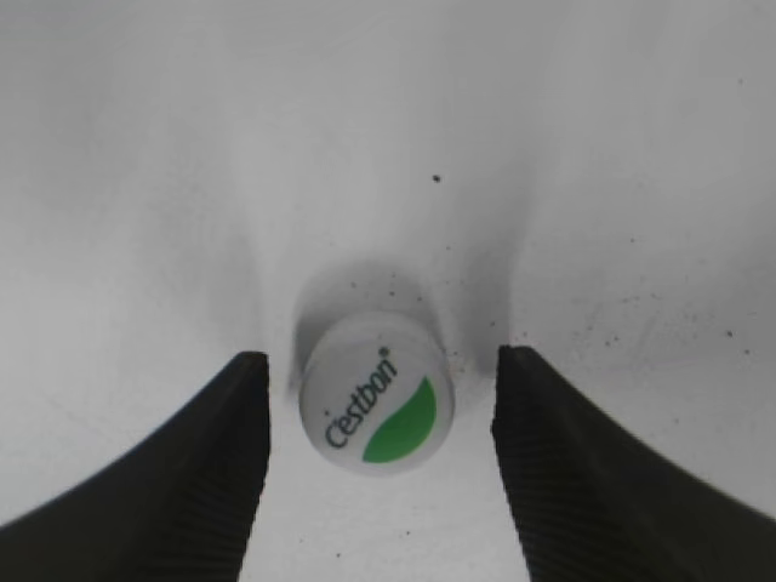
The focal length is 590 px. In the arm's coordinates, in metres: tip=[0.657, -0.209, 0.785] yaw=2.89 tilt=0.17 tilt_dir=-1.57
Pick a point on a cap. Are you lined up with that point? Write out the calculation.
Cap: pixel (378, 409)
Spot straight below the gripper: (385, 393)
Error right in the picture ~ -0.001 m
Error up in the picture ~ 0.001 m
Picture right, in the arm's axes = (cos(yaw), sin(yaw)) = (cos(2.89), sin(2.89)) = (-0.969, 0.249)
Picture up, in the arm's axes = (-sin(yaw), cos(yaw)) = (-0.249, -0.969)
Move = error right * picture right + error up * picture up = -0.001 * (-0.969, 0.249) + 0.001 * (-0.249, -0.969) = (0.001, -0.001) m
Goal = tip + move = (0.657, -0.209) + (0.001, -0.001) = (0.658, -0.210) m
Distance to move = sqrt(0.001**2 + (-0.001)**2) = 0.001 m
Lined up (within 0.02 m)? 0.001 < 0.02, so yes
